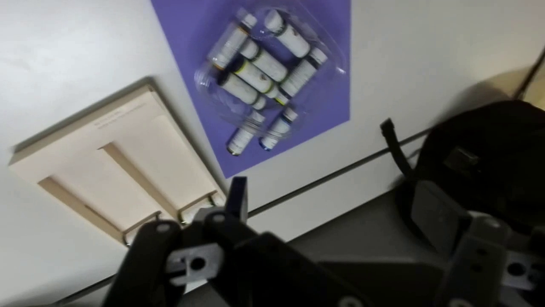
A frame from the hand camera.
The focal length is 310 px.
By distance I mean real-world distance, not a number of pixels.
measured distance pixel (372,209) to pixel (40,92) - 73.5 cm
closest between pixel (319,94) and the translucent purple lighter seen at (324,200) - not visible
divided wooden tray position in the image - (128,112)
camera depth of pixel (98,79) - 36.7 cm
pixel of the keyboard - not in view
